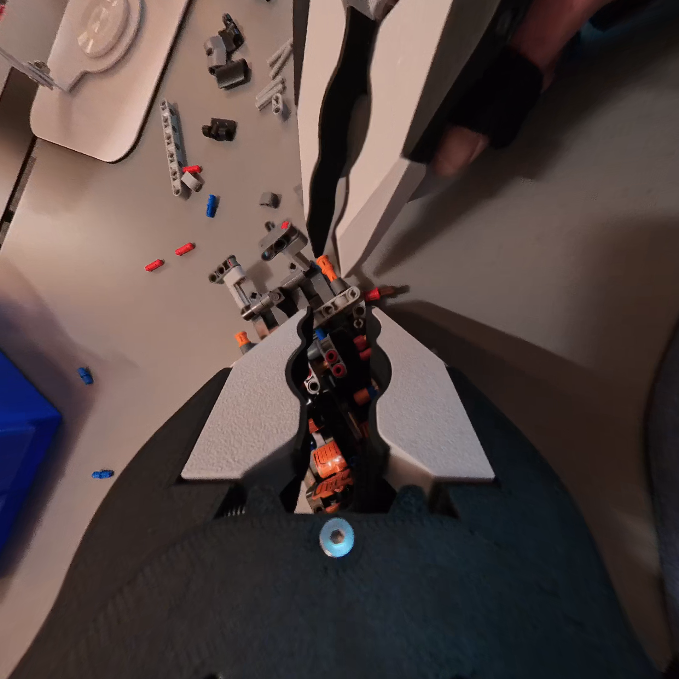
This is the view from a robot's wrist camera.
lens-to-blue bin at pixel 22,451 distance	22.0 centimetres
the long grey beam at pixel 172,146 distance from viewpoint	22.3 centimetres
depth to the surface at 7,619	25.5 centimetres
the surface at 636,428 z distance from camera	13.0 centimetres
depth at the surface at 139,73	24.9 centimetres
far object the surface at 97,145 vs the surface at 321,346	The surface at 97,145
